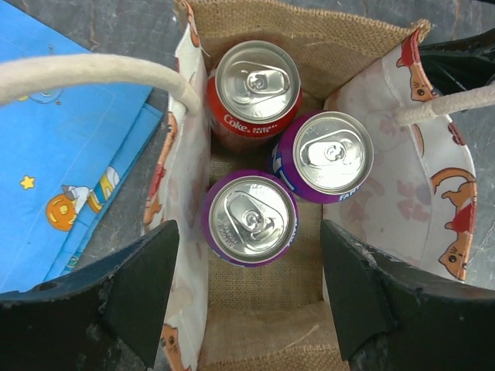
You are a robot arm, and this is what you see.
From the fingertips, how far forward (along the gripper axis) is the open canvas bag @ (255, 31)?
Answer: 10.3 centimeters
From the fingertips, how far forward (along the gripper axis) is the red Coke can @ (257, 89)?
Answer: 8.7 centimeters
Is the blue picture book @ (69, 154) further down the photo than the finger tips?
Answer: no
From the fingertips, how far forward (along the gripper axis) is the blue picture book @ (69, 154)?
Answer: 12.0 centimeters
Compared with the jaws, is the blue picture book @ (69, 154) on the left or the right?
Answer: left
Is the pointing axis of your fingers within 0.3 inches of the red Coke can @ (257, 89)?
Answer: no
